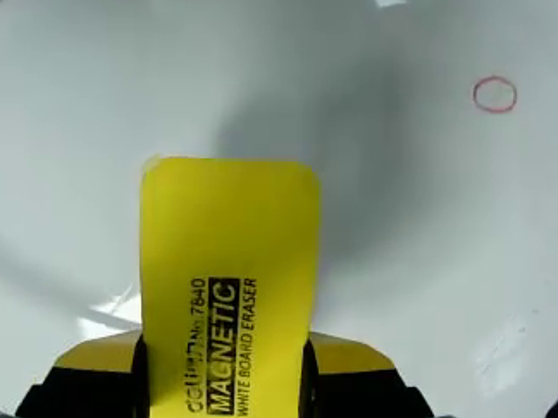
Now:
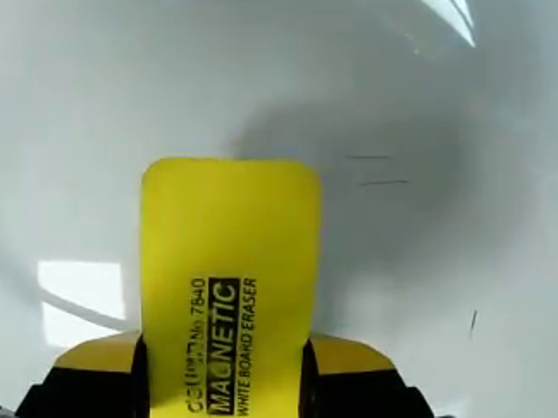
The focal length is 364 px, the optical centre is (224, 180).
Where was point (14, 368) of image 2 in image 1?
hidden
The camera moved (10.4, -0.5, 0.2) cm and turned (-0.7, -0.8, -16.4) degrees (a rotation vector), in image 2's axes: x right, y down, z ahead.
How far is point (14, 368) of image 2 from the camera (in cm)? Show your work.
In image 1: hidden, so can't triangulate
Estimated depth ≈ 16.5 cm
